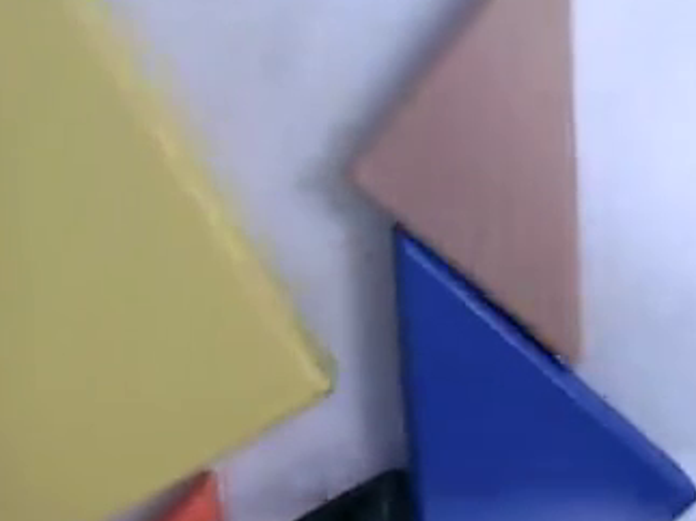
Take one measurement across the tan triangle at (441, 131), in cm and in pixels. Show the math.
Physical span ≈ 2.1 cm
Edge pixels: (368, 134), (575, 127)
Apparent span = √((575 - 368)² + (134 - 127)²) = 207 px
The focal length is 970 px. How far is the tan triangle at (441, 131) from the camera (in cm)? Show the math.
Depth = focal length × physical span / apparent span = 970 × 2.1 / 207 = 9.8 cm
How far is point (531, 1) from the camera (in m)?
0.094
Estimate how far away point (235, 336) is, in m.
0.103
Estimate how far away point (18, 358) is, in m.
0.103
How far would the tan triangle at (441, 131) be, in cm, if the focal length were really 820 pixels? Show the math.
Depth = focal length × physical span / apparent span = 820 × 2.1 / 207 = 8.3 cm
